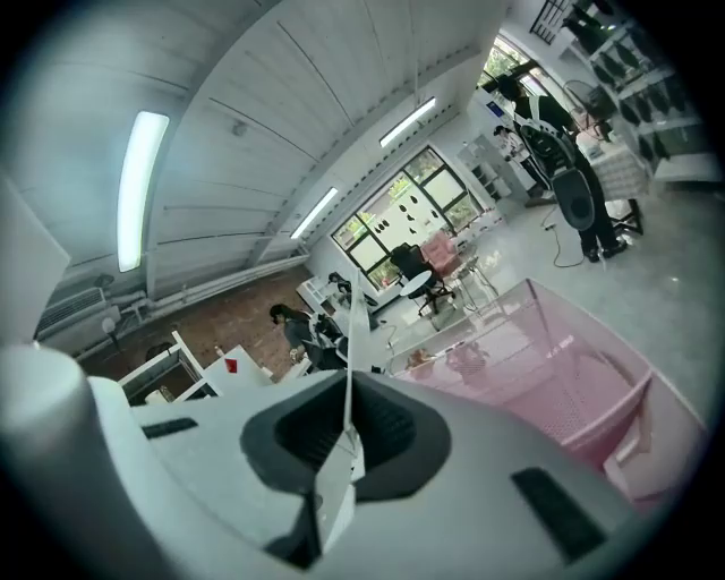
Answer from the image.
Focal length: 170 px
From this vantage point, how far off is the spot at x=298, y=254 (feet)? Leave out the unit.
15.5
From this vantage point, how far off is the spot at x=378, y=188 (feet)? Leave out the unit.
13.1
From this vantage point, how far off is the spot at x=270, y=187 (feet)? Leave out the unit.
6.5
From this vantage point, how far off is the spot at x=342, y=265 (feet)? Leave out the unit.
15.7
From this vantage point, how far off is the spot at x=509, y=227 (feet)? Leave out the unit.
8.8
From this vantage point, how far off is the spot at x=312, y=187 (feet)? Leave out the unit.
7.7
Length of the straight line joining the spot at x=343, y=194 and the spot at x=312, y=187 (feet)? Leave out the unit.
5.4
Is the spot at x=343, y=194 nearer than 30 ft to the camera or not? Answer yes or no.
yes
